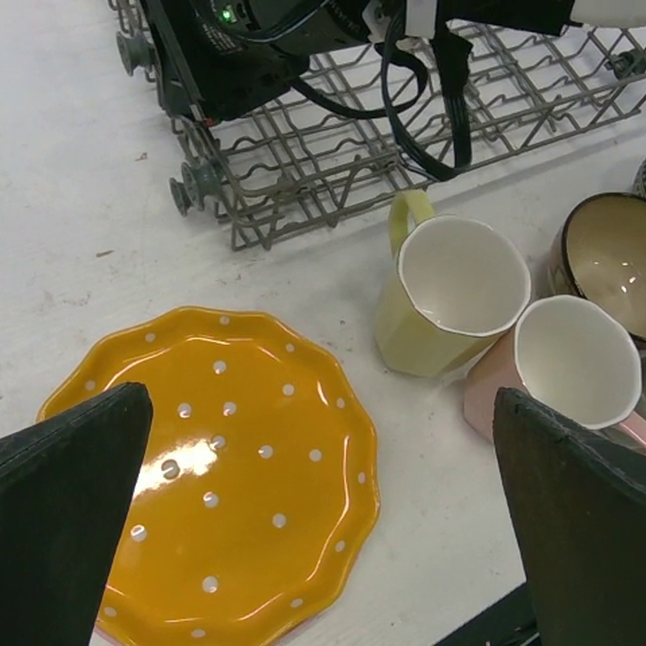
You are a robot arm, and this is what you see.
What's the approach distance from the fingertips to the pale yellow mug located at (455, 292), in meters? About 0.177 m
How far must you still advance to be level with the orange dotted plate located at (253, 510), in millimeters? About 50 mm
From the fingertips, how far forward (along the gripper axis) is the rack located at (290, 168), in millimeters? About 334 mm
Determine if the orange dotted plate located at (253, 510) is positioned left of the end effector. Yes
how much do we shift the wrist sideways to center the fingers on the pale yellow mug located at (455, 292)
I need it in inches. 3.1 in to the right
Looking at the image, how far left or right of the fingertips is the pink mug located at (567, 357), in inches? 5.8 in to the right
